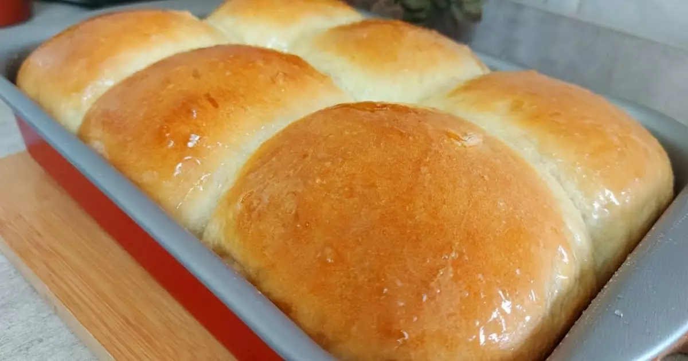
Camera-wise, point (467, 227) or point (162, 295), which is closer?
point (467, 227)

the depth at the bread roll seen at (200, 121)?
about 292 mm

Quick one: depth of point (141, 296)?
about 297 mm

